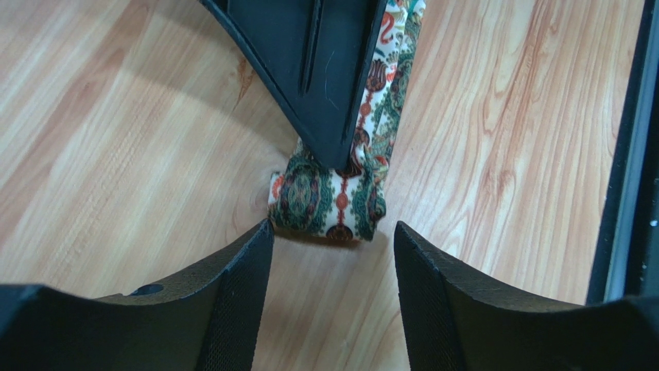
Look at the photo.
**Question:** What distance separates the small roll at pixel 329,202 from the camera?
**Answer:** About 5.6 in

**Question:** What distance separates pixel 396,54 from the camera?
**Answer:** About 6.1 in

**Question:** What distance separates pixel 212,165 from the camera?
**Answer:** About 6.2 in

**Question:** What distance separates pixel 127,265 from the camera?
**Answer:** About 5.6 in

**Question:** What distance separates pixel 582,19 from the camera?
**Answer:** About 8.1 in

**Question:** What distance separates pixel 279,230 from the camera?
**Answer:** About 6.1 in

